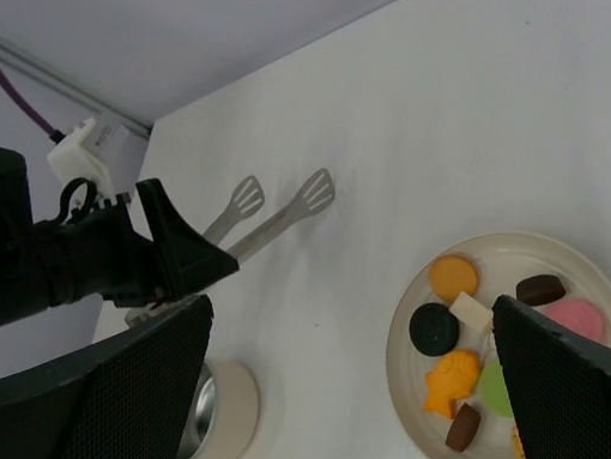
The physical length of the orange fish @ (452, 380) comes to roughly 56mm.
The physical width of the orange fish @ (452, 380) comes out to 36mm.
In the real scene, the plate @ (506, 257) and the orange fish @ (452, 380) are separated by 112mm, point to point.
Relative to the camera, the plate @ (506, 257) sits at a depth of 398mm.
